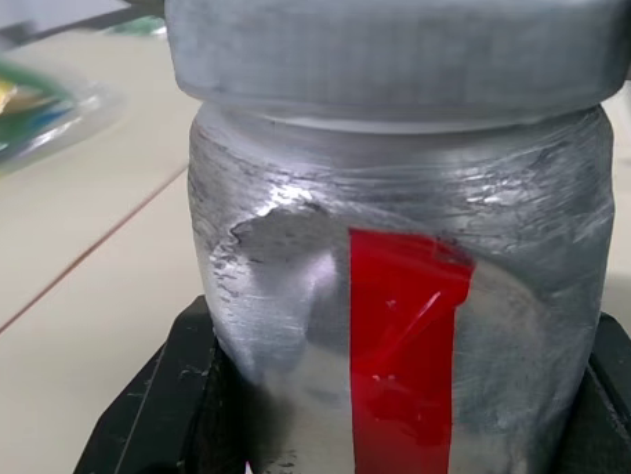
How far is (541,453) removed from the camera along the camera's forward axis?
0.067m

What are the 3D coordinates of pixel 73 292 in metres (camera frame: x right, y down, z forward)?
(-0.124, 0.028, 0.281)

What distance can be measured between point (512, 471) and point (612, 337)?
22mm

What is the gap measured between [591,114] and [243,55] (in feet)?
0.119

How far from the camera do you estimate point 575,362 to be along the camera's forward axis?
0.062 metres

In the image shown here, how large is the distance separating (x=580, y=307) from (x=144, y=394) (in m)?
0.051

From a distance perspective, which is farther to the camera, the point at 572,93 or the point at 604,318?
the point at 604,318

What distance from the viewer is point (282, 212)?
5.7 centimetres

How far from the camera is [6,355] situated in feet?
0.801

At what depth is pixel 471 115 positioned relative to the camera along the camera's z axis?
0.051m

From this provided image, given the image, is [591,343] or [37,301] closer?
[591,343]

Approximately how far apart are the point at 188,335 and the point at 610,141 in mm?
57

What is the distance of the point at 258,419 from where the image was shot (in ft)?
0.230

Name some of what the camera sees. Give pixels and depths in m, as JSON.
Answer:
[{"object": "jar", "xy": [399, 328], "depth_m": 0.056}]

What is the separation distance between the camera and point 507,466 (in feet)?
0.212

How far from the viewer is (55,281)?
28.9 cm

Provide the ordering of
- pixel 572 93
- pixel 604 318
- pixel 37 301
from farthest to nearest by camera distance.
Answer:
1. pixel 37 301
2. pixel 604 318
3. pixel 572 93

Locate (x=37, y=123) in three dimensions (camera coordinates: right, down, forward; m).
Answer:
(-0.197, -0.080, 0.392)
